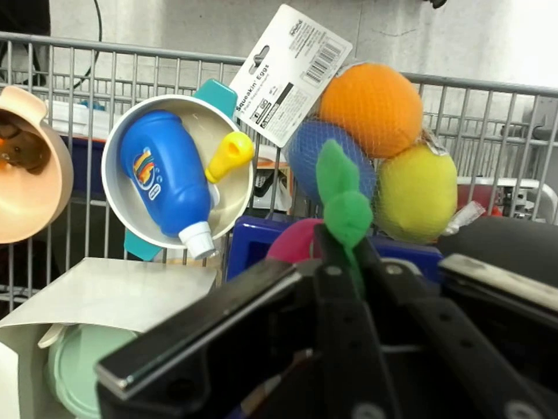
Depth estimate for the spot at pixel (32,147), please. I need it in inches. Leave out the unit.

14.7

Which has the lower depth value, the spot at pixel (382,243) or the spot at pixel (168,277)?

spot at pixel (382,243)

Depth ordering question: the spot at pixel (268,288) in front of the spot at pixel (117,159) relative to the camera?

Yep.

